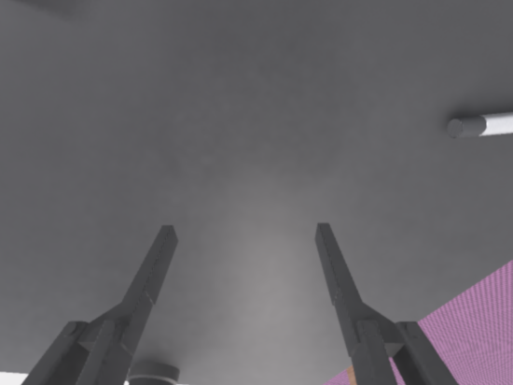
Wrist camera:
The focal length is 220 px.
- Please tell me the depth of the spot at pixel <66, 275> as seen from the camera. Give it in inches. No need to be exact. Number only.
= 9
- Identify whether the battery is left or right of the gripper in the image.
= right
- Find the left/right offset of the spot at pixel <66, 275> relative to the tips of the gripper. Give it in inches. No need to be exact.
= 7 left
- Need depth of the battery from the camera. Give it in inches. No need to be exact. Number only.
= 4
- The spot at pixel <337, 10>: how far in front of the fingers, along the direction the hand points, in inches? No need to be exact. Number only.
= 1
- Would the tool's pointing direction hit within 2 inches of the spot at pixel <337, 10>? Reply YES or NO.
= NO
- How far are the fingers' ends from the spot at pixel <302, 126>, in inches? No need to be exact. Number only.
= 3
